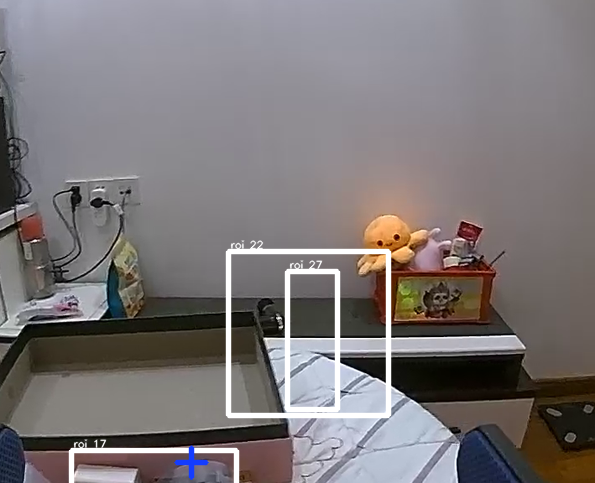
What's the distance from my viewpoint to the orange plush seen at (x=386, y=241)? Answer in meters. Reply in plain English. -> Estimated at 1.4 metres.
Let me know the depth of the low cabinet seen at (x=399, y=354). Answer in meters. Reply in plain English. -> 1.3 metres or so.
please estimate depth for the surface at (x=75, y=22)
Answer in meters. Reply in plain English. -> The camera is 1.4 metres from the surface at (x=75, y=22).
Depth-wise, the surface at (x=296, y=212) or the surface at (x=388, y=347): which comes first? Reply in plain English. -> The surface at (x=388, y=347) is nearer the lens.
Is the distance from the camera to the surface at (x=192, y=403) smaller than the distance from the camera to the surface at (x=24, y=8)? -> Yes.
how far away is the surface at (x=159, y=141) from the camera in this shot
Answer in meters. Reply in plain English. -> 1.5 metres or so.
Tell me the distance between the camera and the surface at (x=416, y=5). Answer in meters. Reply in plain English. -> Roughly 1.4 metres.
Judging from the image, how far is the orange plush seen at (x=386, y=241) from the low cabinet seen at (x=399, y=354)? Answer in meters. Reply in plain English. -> Just about 0.3 metres.
